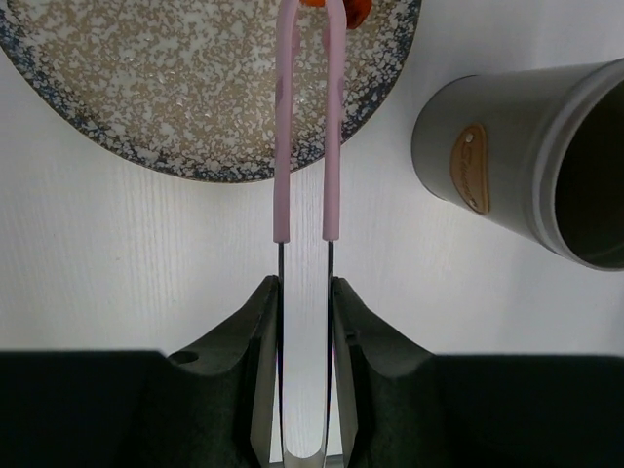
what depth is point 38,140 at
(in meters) 0.264 meters
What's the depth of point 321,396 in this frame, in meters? 0.383 meters
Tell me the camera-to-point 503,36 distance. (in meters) 0.297 meters
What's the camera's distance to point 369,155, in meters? 0.310 meters
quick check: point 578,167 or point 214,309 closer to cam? point 578,167
